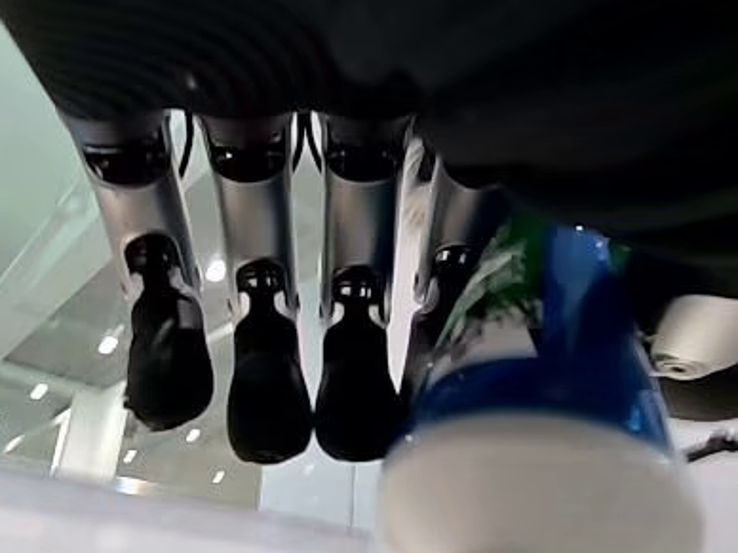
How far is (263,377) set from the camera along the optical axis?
12.8 cm

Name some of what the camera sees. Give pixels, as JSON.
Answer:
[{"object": "white cap", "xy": [543, 538]}]

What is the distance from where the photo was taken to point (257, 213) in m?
0.135

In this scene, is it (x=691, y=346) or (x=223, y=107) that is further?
(x=691, y=346)

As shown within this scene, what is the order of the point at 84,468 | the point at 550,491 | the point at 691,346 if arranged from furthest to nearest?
the point at 84,468 > the point at 691,346 > the point at 550,491

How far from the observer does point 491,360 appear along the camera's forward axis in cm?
9.8

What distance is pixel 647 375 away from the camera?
9.5cm

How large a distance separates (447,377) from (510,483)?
0.022 metres

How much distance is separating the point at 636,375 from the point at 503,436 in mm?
22

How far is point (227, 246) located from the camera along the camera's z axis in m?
0.144

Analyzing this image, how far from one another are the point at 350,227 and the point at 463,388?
0.047 m

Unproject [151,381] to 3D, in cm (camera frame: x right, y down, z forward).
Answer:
(-4.5, 2.2, 11.9)

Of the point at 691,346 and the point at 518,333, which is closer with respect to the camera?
the point at 518,333

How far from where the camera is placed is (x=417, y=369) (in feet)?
0.377

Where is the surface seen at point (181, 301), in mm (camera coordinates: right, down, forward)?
(-41, 6, 129)

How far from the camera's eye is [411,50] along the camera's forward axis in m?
0.065

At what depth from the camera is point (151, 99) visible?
89mm
